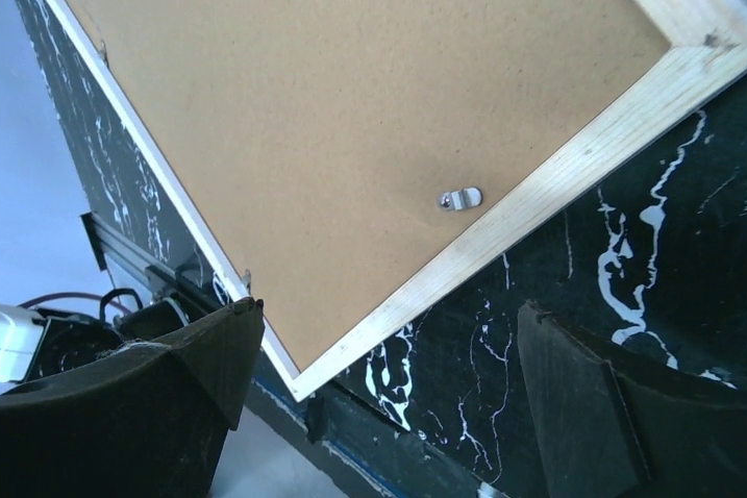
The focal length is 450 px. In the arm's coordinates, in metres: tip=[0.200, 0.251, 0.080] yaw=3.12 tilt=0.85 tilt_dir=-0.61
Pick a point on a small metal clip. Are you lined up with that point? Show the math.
Small metal clip: pixel (456, 200)
Spot straight below the gripper: (485, 253)
Error right in the picture ≈ -0.014 m
Error up in the picture ≈ 0.020 m
Picture right, in the arm's axes = (cos(yaw), sin(yaw)) = (cos(3.12), sin(3.12)) = (-1.000, 0.022)
Picture up, in the arm's axes = (-sin(yaw), cos(yaw)) = (-0.022, -1.000)
Move = error right × picture right + error up × picture up = -0.014 × (-1.000, 0.022) + 0.020 × (-0.022, -1.000) = (0.014, -0.020) m
Goal = tip + move = (0.200, 0.251) + (0.014, -0.020) = (0.214, 0.231) m
Distance to move = √(0.014² + (-0.020)²) = 0.024 m
Lined up (within 0.02 m)? 0.024 ≥ 0.02, so no
